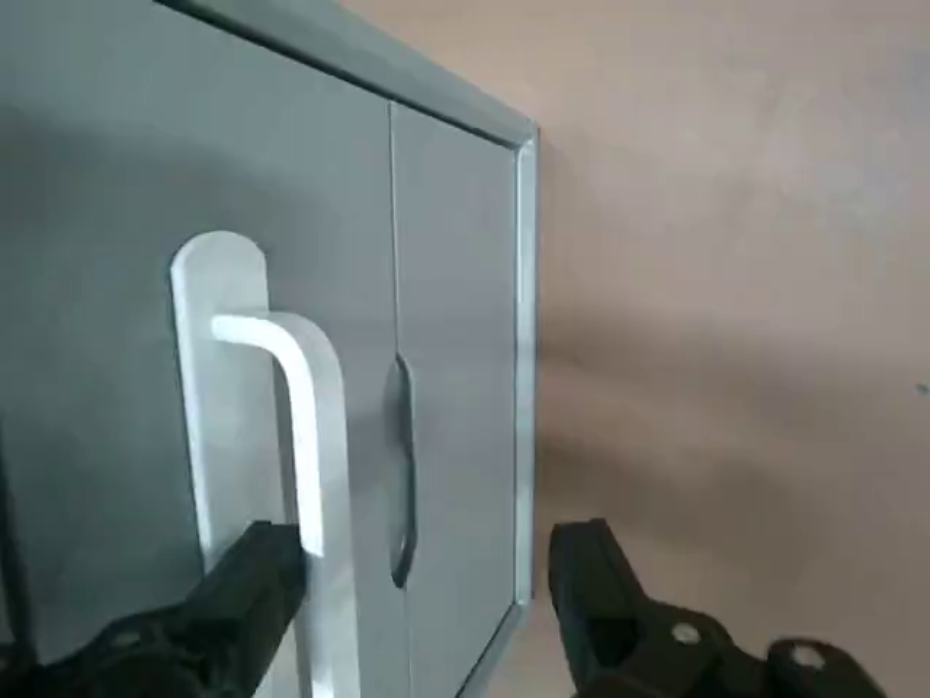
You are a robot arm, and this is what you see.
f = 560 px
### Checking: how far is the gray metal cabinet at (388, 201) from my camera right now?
22.2 cm

